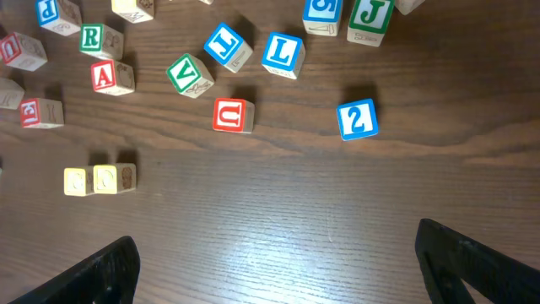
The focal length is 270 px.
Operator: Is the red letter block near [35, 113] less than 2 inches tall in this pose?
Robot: Yes
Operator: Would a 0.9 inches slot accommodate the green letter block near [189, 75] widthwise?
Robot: No
